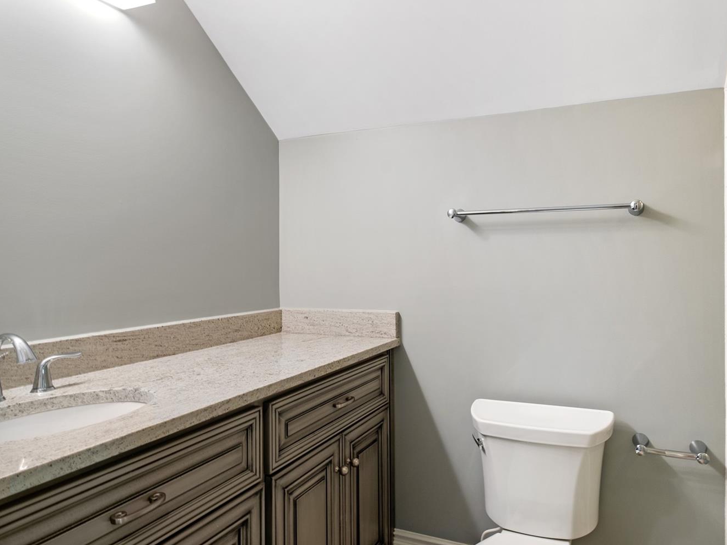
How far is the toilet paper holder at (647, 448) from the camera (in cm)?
146.9
